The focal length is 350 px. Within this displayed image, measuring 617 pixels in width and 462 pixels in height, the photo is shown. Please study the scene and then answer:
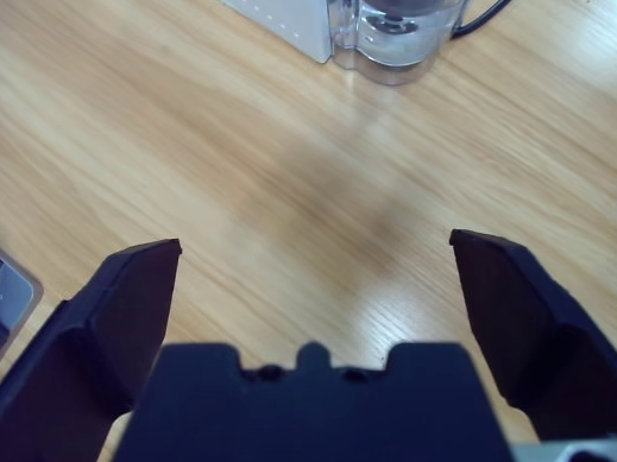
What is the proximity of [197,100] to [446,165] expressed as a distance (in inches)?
7.71

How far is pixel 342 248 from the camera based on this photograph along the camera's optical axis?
0.855ft

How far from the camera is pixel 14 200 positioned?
0.970ft

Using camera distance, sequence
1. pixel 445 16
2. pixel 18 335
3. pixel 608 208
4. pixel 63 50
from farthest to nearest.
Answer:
pixel 63 50 → pixel 18 335 → pixel 608 208 → pixel 445 16

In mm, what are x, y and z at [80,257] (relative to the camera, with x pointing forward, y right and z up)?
(283, -183, -21)

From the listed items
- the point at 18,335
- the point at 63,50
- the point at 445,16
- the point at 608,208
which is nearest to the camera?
the point at 445,16

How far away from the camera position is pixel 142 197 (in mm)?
283

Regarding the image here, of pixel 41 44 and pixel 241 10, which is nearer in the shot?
pixel 241 10

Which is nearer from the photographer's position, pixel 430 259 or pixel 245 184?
pixel 430 259

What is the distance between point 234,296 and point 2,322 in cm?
19.1

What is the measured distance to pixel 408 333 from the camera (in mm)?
249

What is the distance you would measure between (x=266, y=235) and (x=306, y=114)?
9.6 centimetres

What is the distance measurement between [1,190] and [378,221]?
1.024ft

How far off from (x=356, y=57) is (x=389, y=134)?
57mm

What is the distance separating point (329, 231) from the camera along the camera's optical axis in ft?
0.863

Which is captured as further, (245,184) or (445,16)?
(245,184)

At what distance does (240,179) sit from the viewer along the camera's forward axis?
0.275 m

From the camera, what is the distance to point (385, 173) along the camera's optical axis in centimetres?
26.3

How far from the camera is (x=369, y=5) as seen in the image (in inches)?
7.92

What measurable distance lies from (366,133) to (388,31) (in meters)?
0.069

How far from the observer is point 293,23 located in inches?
9.76

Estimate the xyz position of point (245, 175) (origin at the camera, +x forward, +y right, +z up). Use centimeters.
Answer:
(27.5, -4.8, 4.2)

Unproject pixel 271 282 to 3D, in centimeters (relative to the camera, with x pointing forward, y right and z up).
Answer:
(26.4, -2.8, -3.9)
